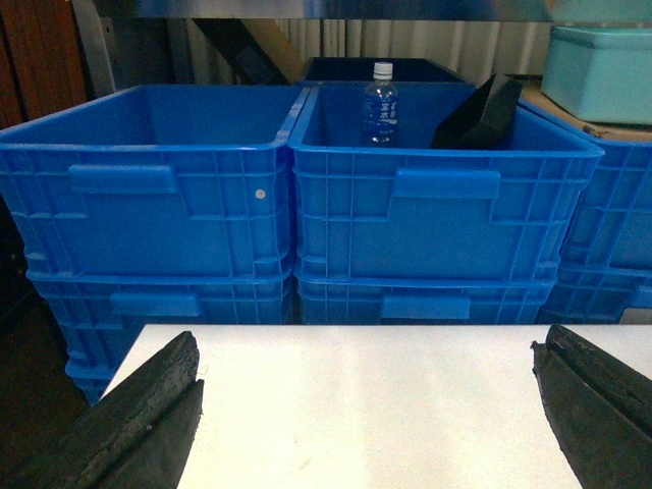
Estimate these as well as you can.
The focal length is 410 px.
<question>If I'm looking through this camera, how far away is pixel (x=563, y=318) in centimeters?</question>
<answer>55.2 cm</answer>
<question>If I'm looking through this camera, how far away is pixel (x=122, y=86) in centimeters?</question>
<answer>74.2 cm</answer>
<question>If I'm looking through this camera, how far away is pixel (x=290, y=155) in centimeters?</question>
<answer>42.9 cm</answer>
<question>If I'm looking through this camera, how far away is pixel (x=318, y=96) in centimeters?</question>
<answer>68.7 cm</answer>
<question>If I'm looking through this camera, how far away is pixel (x=577, y=435) in centimeters?</question>
<answer>9.0 cm</answer>
<question>If I'm looking through this camera, how far away is pixel (x=116, y=201) in centimeters?</question>
<answer>42.3 cm</answer>
<question>Would pixel (x=172, y=317) be more than 21 cm from the camera in this shot?</question>
<answer>Yes</answer>
